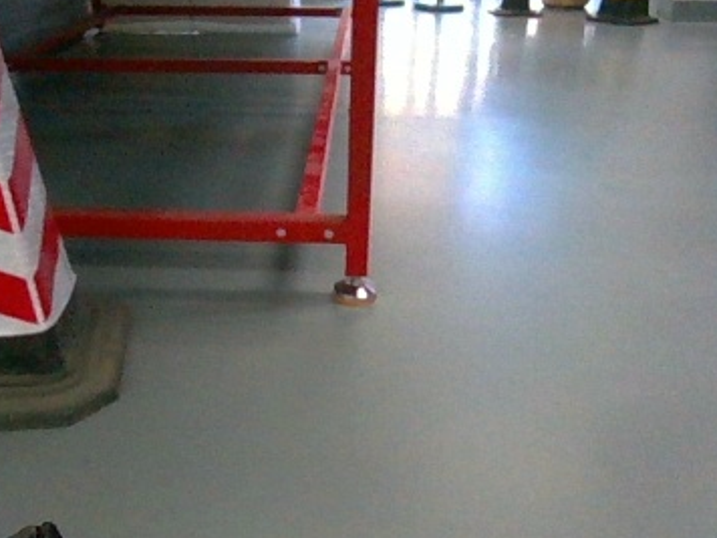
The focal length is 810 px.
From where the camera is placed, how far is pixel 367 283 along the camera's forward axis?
1445 mm

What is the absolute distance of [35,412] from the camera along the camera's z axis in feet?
3.45

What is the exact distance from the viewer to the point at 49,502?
0.92 meters

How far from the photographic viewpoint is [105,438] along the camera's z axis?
1.04 m

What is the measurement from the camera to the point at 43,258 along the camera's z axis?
1.12 meters

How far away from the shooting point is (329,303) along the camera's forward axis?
1426 mm

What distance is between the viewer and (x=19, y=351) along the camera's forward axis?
1094 millimetres

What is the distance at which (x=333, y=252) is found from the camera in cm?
163.9
